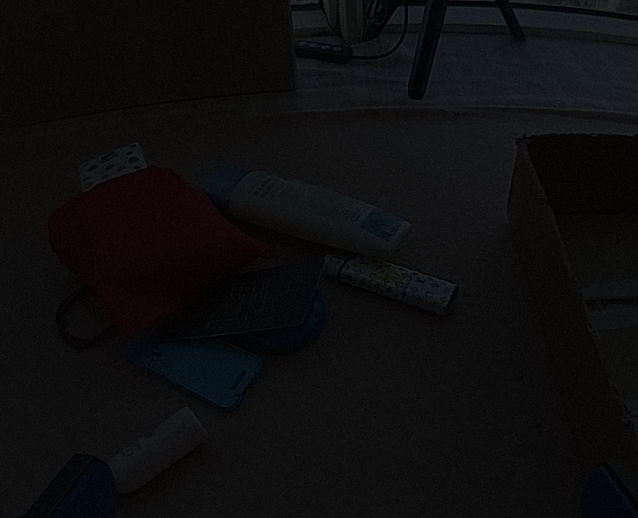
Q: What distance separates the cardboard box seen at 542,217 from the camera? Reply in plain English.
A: The depth at the cardboard box seen at 542,217 is 27.7cm.
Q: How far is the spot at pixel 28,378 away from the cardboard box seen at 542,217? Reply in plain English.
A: Between the spot at pixel 28,378 and the cardboard box seen at 542,217, the distance is 31.6cm.
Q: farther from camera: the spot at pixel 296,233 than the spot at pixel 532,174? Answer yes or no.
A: Yes
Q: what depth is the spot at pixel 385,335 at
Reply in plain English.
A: In this image, the depth of the spot at pixel 385,335 is roughly 30.6cm.
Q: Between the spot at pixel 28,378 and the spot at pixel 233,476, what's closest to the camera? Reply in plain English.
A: Between the spot at pixel 28,378 and the spot at pixel 233,476, the one closer to the camera is the spot at pixel 233,476.
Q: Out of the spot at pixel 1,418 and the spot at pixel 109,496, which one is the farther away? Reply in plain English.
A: Comparing how far the spot at pixel 1,418 and the spot at pixel 109,496 are from the camera, the farther is the spot at pixel 1,418.
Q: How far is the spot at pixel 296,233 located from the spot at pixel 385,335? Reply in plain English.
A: The spot at pixel 296,233 and the spot at pixel 385,335 are 9.1cm apart.
